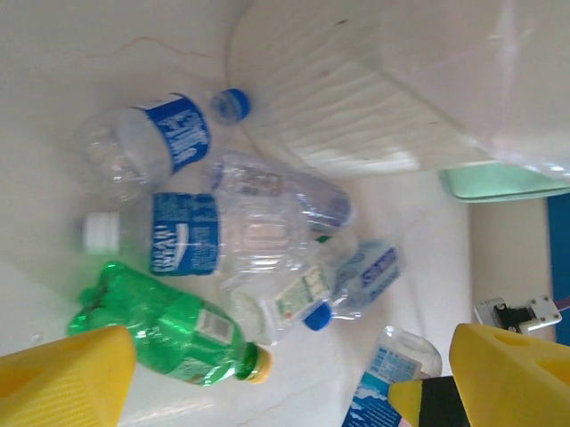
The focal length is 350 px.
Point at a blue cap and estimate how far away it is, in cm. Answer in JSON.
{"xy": [321, 316], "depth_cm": 35.7}
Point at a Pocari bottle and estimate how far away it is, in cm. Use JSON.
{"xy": [236, 173], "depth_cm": 29.1}
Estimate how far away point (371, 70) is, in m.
0.23
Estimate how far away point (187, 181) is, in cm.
31.2
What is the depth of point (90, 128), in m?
0.22
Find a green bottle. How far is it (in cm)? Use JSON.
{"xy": [189, 342], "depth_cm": 23.8}
